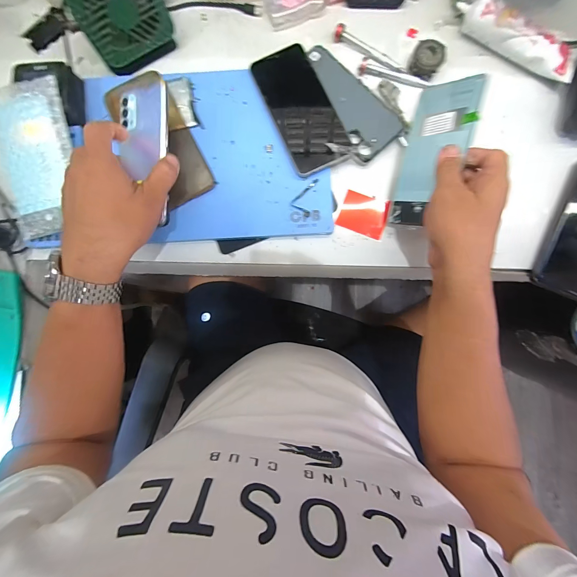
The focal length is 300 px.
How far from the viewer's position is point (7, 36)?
16.10 inches

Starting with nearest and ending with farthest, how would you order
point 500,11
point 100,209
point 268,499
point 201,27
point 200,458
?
point 268,499
point 200,458
point 100,209
point 500,11
point 201,27

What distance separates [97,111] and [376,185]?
1.190ft

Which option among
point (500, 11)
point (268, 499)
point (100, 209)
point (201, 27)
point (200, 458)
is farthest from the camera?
point (201, 27)

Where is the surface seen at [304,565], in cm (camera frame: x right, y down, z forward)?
(0.9, 14.7, 16.0)

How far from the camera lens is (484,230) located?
269 mm

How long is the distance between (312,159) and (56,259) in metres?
0.29

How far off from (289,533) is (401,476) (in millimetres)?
116

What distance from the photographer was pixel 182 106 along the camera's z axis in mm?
379

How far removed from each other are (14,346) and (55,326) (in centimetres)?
15.7

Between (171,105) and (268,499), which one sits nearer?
(268,499)

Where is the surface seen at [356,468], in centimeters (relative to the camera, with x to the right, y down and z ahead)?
(5.5, 14.5, 24.4)

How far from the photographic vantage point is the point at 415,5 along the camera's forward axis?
39.9cm

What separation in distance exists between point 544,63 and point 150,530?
606mm

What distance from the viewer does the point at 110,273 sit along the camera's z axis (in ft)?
0.92

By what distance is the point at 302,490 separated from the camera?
0.21 meters

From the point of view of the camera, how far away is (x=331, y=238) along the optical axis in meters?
0.37

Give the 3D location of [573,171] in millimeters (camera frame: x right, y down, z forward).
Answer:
(348, -142, 367)

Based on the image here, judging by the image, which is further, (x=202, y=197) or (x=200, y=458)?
(x=202, y=197)

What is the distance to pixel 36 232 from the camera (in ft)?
1.19

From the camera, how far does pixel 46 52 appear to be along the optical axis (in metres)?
0.40

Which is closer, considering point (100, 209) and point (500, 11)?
point (100, 209)

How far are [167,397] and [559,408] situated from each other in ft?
4.20
